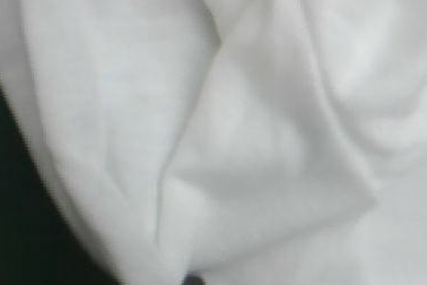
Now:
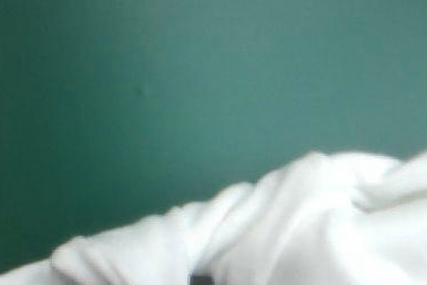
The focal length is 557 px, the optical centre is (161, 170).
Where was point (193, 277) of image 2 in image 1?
moved
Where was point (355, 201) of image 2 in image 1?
out of view
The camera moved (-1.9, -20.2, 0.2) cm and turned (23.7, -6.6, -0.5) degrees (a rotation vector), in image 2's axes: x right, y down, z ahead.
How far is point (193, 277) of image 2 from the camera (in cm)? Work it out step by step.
In image 1: it moved, so can't triangulate
Estimated depth ≈ 11.5 cm
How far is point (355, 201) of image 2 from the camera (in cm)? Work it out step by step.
In image 1: out of view, so can't triangulate
Estimated depth ≈ 12.6 cm
